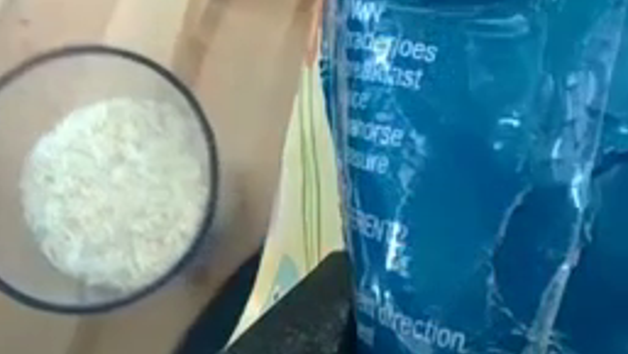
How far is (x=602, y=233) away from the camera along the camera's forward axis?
64mm

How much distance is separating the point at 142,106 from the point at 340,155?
9.18 inches

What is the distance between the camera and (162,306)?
398 millimetres

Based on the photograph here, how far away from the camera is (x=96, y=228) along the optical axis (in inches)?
11.53

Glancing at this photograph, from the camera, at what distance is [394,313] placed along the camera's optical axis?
71 millimetres

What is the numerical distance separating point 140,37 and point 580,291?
377 mm

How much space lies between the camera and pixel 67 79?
0.28 meters

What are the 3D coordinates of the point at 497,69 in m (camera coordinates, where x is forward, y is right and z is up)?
(0.066, 0.016, 0.009)

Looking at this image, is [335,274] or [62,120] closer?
[335,274]

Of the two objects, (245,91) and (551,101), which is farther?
(245,91)

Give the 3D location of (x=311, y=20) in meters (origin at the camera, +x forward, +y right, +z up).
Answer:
(0.412, 0.000, 0.082)

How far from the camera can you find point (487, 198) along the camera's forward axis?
0.217 ft

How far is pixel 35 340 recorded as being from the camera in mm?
399

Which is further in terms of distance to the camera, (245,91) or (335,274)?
(245,91)

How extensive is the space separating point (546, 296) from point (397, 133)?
0.02m

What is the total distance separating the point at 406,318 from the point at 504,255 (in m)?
0.01

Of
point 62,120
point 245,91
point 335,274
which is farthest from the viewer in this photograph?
point 245,91

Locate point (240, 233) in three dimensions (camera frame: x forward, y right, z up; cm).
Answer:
(40.0, -3.5, -2.8)

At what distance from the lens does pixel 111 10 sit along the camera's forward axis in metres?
0.42

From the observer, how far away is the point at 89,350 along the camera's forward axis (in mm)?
397

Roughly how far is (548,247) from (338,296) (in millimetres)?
30

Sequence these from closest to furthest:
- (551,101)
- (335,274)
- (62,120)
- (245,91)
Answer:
1. (551,101)
2. (335,274)
3. (62,120)
4. (245,91)

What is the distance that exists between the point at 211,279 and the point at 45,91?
14.8 cm
